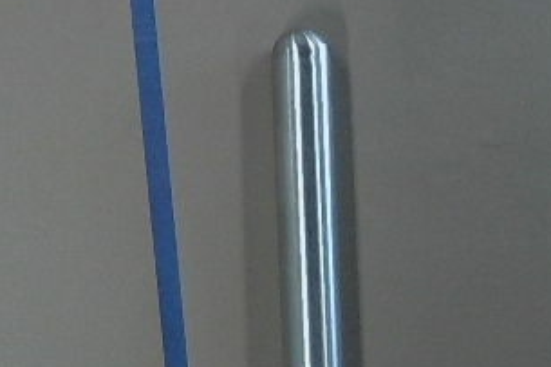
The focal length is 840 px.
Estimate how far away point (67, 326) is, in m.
0.359
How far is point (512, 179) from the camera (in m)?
0.366
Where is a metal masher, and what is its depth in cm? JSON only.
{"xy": [311, 286], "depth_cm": 35.5}
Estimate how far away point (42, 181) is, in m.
0.353
